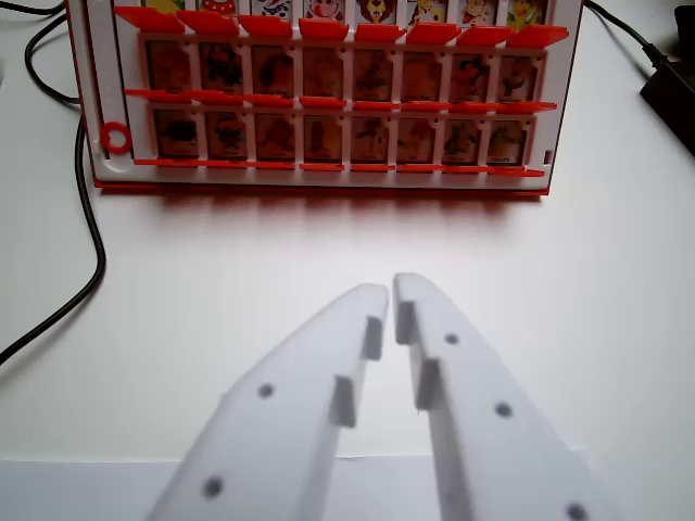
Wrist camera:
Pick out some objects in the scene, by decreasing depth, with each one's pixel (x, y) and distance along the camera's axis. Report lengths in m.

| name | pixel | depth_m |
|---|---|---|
| black cable | [656, 56] | 0.330 |
| black cable | [29, 50] | 0.308 |
| white paper sheet | [394, 487] | 0.180 |

